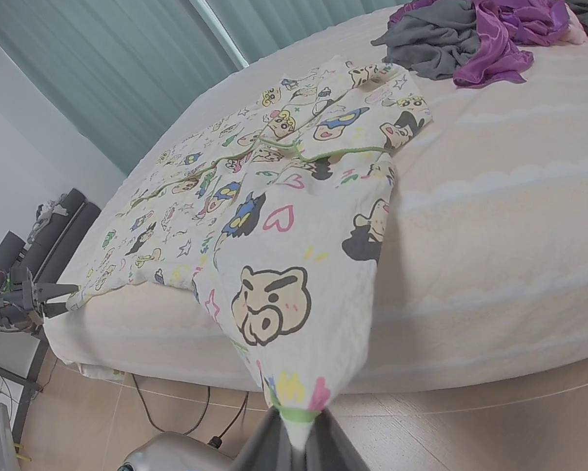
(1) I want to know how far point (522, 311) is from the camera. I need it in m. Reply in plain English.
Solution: Around 0.129 m.
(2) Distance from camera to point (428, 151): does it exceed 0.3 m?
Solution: No
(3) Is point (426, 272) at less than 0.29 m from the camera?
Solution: Yes
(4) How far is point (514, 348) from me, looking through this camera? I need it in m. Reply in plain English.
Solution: Its depth is about 0.148 m.
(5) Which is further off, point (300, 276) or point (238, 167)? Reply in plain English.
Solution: Point (238, 167).
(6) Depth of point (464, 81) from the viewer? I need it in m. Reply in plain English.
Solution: 0.222 m.
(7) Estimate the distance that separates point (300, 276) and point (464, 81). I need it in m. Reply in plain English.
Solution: roughly 0.288 m
